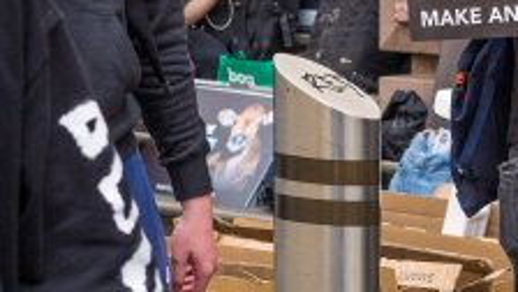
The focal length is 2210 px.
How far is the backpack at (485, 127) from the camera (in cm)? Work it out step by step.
Edge pixels: (485, 39), (472, 217)
True span ≈ 37.5 cm
Span in pixels = sqrt((485 - 472)^2 + (217 - 39)^2) = 178 px
Depth = focal length * true span / span in pixels = 2210 * 37.5 / 178 = 465.6 cm
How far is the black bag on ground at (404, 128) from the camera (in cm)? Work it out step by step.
Edge pixels: (420, 96), (382, 159)
True span ≈ 26.4 cm
Span in pixels = sqrt((420 - 382)^2 + (159 - 96)^2) = 74 px
Depth = focal length * true span / span in pixels = 2210 * 26.4 / 74 = 788.4 cm
